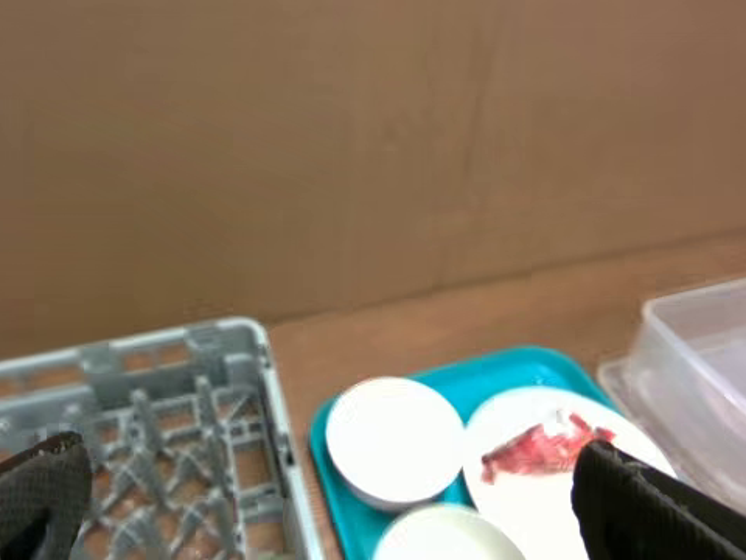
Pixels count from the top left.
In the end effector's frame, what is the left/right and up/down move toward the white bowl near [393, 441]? 53mm right; 248mm down
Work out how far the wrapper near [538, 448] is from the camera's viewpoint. 466mm
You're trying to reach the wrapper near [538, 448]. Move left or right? right
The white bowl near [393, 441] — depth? 444mm
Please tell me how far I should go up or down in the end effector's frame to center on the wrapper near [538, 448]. 272mm down
